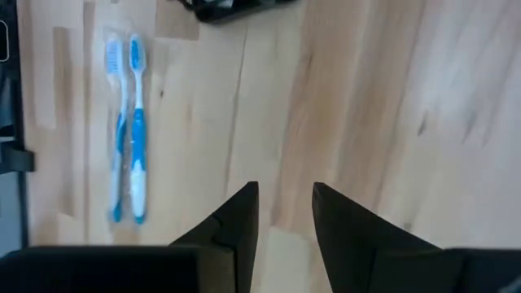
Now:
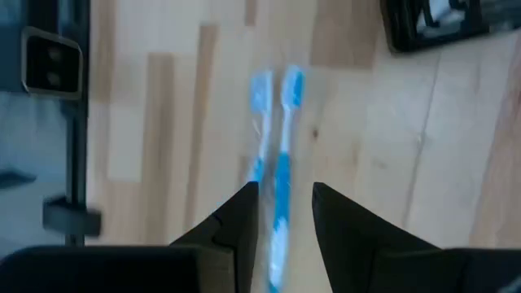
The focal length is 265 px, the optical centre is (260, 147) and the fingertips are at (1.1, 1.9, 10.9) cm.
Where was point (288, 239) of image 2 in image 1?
[146, 179]
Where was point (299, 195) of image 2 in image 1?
[153, 144]
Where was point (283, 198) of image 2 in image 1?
[139, 145]
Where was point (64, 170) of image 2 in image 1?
[10, 119]
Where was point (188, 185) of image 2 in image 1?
[84, 129]
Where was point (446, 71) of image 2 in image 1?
[252, 38]
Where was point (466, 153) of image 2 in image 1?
[270, 111]
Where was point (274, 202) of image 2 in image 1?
[132, 148]
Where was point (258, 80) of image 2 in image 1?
[112, 47]
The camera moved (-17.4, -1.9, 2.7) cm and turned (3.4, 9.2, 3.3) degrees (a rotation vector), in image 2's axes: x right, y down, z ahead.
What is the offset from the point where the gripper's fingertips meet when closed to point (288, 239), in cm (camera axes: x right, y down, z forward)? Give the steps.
Same point in image 1: (146, 179)
Lens distortion: small
Without the rotation = (146, 179) rotated by (-3.4, -9.2, -3.3) degrees = (93, 207)
Shift in x = 93 − 288 = -195 px
Pixels from centre = 93 − 260 = -167 px
Depth = (focal length × move right − pixels from centre × move ahead) ÷ shift = (265 × (-17.4) − (-167) × 2.7) ÷ (-195) = (-4611 − (-450.9)) ÷ (-195) = -4160.1 ÷ (-195) = 21.3 cm
Right of the camera = (x − centre x) × depth ÷ focal length = (288 − 260) × 21.3 ÷ 265 = 2.3 cm
Down from the camera = (y − centre y) × depth ÷ focal length = (239 − 147) × 21.3 ÷ 265 = 7.4 cm
Offset = (right, down, depth) − fingertips = (2.3, 7.4, 21.3) − (1.1, 1.9, 10.9) = (1.2, 5.5, 10.4) cm
Is that point where the fingertips would close? no
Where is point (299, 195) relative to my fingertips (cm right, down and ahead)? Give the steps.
Same point in image 1: (153, 144)
Lens distortion: small
Without the rotation = (153, 144) rotated by (-3.4, -9.2, -3.3) degrees = (100, 168)
Shift in x = 100 − 299 = -199 px
Pixels from centre = 100 − 260 = -160 px
Depth = (focal length × move right − pixels from centre × move ahead) ÷ shift = (265 × (-17.4) − (-160) × 2.7) ÷ (-199) = (-4611 − (-432)) ÷ (-199) = -4179 ÷ (-199) = 21.0 cm
Right of the camera = (x − centre x) × depth ÷ focal length = (299 − 260) × 21.0 ÷ 265 = 3.1 cm
Down from the camera = (y − centre y) × depth ÷ focal length = (195 − 147) × 21.0 ÷ 265 = 3.8 cm
Offset = (right, down, depth) − fingertips = (3.1, 3.8, 21.0) − (1.1, 1.9, 10.9) = (2.0, 1.9, 10.1) cm
Is that point where the fingertips would close? no
